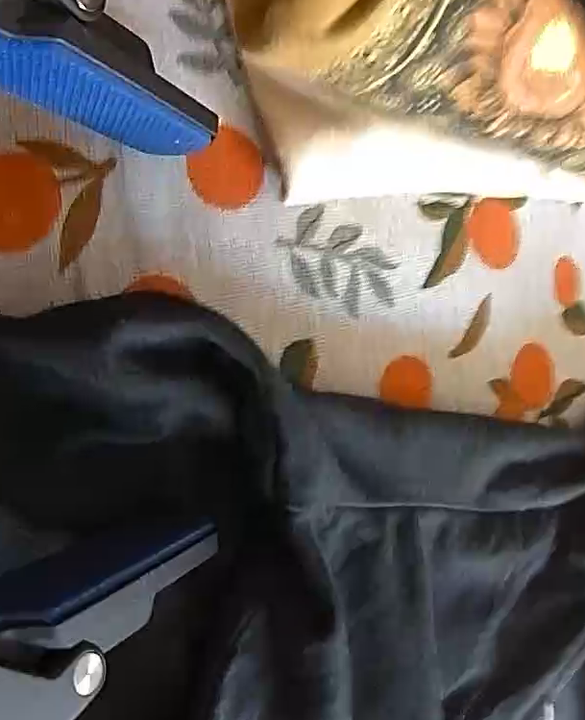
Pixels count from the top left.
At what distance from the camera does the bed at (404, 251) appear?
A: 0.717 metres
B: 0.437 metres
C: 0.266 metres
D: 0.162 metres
D
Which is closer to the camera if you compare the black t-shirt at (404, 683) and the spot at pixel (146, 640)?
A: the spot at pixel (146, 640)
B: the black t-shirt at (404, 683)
A
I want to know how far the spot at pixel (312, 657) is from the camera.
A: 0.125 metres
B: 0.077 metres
A
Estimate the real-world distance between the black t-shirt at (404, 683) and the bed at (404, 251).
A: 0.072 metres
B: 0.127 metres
B
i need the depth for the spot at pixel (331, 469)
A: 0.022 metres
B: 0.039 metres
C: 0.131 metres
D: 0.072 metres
C
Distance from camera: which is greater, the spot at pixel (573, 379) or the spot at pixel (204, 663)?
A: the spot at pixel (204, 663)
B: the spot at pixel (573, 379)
B
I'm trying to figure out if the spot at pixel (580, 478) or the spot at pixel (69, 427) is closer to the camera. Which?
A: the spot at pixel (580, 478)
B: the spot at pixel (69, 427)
B
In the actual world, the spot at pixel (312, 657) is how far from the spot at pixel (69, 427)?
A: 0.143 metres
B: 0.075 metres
B
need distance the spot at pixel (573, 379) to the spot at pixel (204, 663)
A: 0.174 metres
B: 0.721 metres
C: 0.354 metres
A
